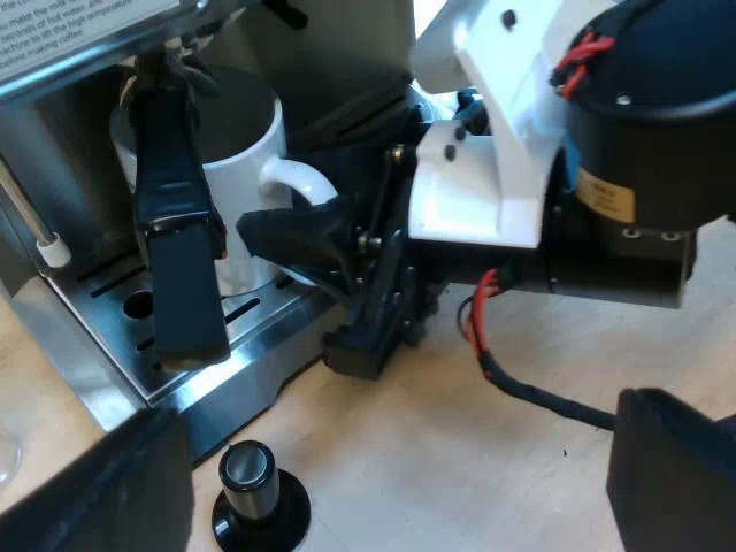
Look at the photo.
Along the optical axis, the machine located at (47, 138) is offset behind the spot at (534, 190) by 9cm.
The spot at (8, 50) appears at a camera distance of 20cm.
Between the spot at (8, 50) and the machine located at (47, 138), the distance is 15cm.
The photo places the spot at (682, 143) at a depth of 19cm.
